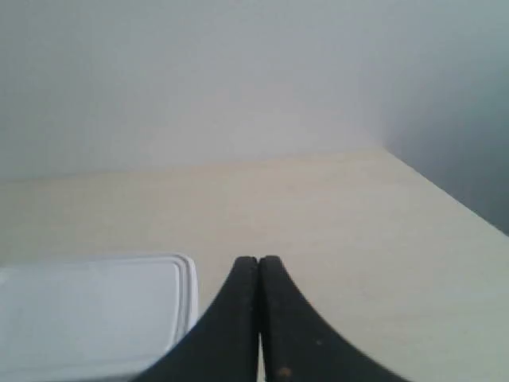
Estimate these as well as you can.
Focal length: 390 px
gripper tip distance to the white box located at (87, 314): 0.34 m
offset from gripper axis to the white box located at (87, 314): left by 0.17 m; down by 0.20 m
